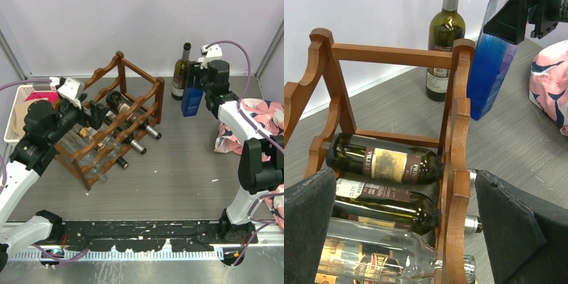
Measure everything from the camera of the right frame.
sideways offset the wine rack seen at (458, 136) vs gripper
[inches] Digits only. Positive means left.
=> -2.3
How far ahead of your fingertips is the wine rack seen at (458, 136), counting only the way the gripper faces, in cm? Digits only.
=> 10.3
